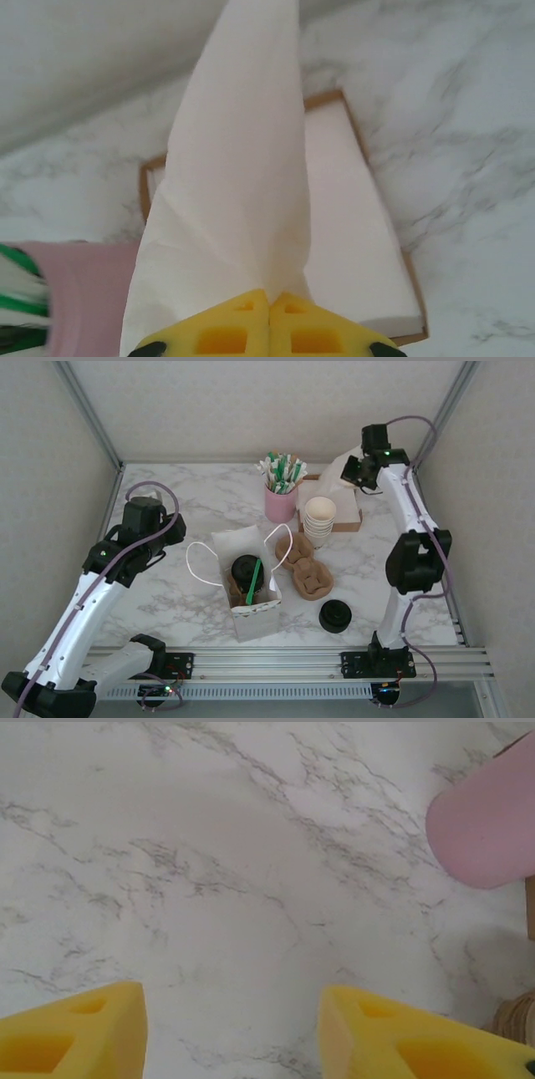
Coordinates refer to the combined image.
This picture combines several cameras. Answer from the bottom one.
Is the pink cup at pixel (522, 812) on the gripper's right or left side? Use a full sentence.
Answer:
The lateral correction needed for the pink cup at pixel (522, 812) is to the right.
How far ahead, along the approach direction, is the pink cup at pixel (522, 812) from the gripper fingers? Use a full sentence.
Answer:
Along where the gripper points, the separation between its tips and the pink cup at pixel (522, 812) is 27 cm.
